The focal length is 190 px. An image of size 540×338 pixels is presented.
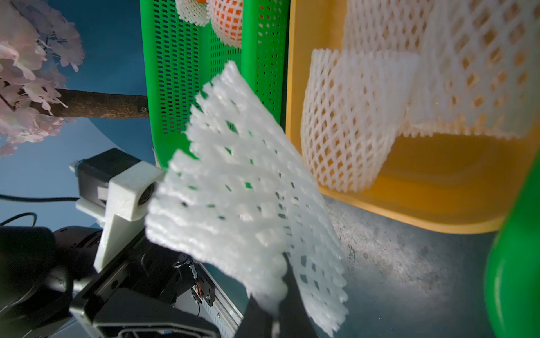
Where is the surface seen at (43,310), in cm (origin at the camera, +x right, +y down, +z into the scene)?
(-18.8, 11.7, 15.8)

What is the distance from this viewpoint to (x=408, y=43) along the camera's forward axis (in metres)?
0.141

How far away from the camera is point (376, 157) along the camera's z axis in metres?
0.137

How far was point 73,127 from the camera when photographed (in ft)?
1.725

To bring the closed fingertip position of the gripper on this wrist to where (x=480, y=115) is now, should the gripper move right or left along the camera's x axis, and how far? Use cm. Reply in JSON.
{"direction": "right", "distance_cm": 10.2}

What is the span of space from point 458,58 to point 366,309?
10.08 inches

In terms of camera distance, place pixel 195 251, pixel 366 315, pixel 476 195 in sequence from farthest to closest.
pixel 366 315 → pixel 476 195 → pixel 195 251

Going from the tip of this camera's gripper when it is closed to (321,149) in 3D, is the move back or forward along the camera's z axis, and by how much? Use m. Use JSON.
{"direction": "forward", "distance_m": 0.054}

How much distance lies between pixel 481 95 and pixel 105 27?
732mm

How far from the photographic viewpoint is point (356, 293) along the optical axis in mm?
235

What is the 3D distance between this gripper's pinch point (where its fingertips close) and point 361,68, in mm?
118

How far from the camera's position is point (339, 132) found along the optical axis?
13.6cm

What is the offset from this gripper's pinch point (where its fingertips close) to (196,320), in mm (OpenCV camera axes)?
(-53, 56, 39)

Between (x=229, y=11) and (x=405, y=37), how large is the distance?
0.578 feet

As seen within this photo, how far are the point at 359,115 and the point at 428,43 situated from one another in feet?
0.152

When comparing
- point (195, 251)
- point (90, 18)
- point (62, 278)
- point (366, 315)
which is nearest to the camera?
point (195, 251)

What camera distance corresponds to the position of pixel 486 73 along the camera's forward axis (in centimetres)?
8.8

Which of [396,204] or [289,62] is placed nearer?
[396,204]

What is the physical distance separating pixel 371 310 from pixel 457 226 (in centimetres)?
17.3

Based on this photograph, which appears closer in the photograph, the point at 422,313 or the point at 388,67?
the point at 388,67

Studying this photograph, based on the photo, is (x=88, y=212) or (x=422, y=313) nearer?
(x=88, y=212)

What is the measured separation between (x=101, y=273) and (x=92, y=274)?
3.2cm

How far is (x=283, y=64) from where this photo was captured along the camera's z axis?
0.220 meters

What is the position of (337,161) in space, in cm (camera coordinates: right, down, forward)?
(5.2, 0.1, 14.5)

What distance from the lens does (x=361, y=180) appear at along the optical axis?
0.498ft

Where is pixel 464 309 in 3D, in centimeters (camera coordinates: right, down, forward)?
(17.4, 12.5, 17.0)

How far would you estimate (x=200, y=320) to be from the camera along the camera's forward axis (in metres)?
0.135
